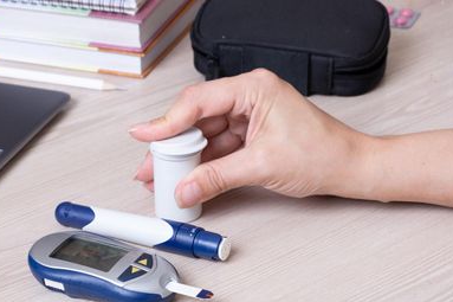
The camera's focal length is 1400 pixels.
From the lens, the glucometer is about 32 inches away.
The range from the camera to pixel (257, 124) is 35 inches.
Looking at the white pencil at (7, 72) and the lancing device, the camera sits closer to the lancing device.
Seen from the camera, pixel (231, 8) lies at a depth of 41 inches.
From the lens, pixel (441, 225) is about 34 inches away.
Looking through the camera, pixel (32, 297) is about 32 inches away.
